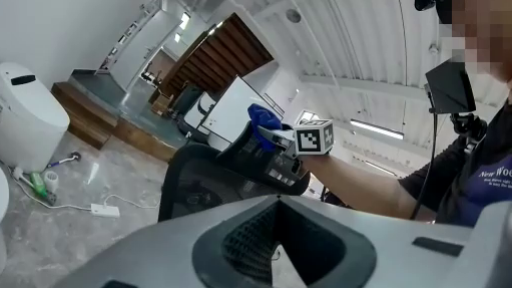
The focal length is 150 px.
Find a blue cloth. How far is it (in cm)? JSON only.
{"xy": [261, 116], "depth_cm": 39.1}
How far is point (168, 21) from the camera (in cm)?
266.7
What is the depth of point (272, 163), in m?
0.520
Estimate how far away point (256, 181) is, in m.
0.502
